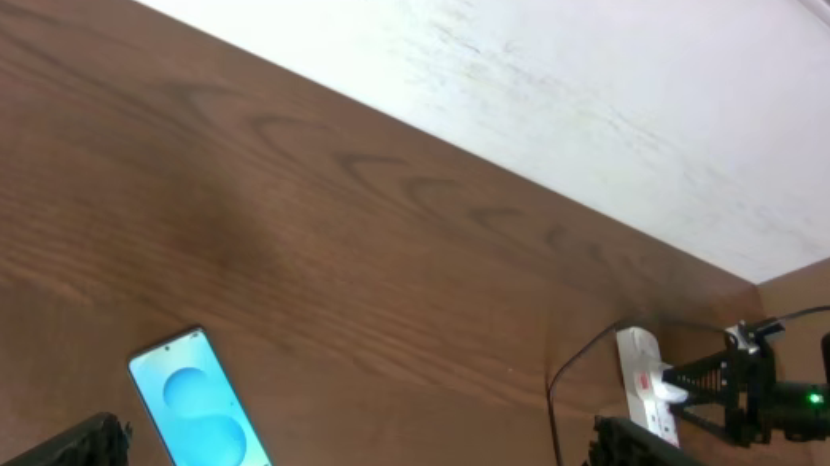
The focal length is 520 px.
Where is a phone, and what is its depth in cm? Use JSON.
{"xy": [188, 396], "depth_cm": 42.5}
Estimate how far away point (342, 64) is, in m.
0.63
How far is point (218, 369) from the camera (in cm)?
44.3
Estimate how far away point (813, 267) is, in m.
0.92
